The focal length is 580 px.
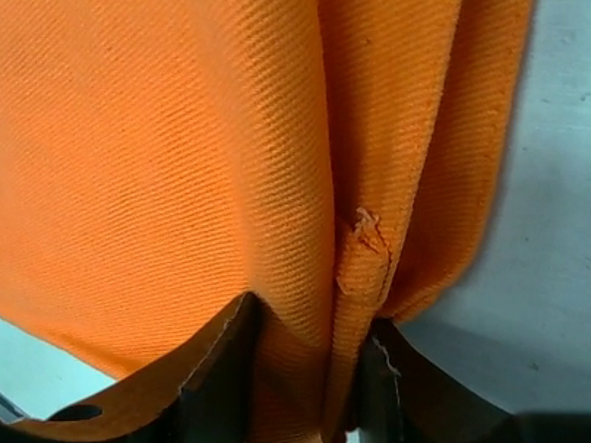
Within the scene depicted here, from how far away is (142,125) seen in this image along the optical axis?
0.157 metres

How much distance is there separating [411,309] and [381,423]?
0.168 feet

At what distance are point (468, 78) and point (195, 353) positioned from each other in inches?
2.75

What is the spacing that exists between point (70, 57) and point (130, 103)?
0.026 m

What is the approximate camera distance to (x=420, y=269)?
122 mm

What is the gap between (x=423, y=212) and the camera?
0.117 meters

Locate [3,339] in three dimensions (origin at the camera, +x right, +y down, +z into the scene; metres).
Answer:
(-0.184, 0.075, 0.368)

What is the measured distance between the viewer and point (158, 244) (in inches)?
6.56

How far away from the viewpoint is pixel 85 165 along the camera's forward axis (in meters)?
0.181

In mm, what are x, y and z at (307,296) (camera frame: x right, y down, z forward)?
(3, 16, 123)

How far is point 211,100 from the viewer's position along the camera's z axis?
0.443ft

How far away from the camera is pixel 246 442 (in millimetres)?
139

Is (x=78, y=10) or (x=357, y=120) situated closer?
(x=357, y=120)

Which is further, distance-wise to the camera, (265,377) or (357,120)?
(265,377)

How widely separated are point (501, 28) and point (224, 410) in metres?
0.082

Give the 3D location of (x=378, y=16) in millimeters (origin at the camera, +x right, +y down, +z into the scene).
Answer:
(15, -37, 104)

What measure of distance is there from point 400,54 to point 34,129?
137mm

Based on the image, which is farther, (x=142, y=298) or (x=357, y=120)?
(x=142, y=298)

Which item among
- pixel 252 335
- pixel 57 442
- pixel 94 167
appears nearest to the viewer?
pixel 57 442

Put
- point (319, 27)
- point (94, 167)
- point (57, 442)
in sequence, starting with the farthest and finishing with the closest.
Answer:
point (94, 167) > point (319, 27) > point (57, 442)

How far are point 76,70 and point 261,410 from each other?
0.108 m

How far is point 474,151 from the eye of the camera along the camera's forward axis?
4.22 inches

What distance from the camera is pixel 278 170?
0.363ft
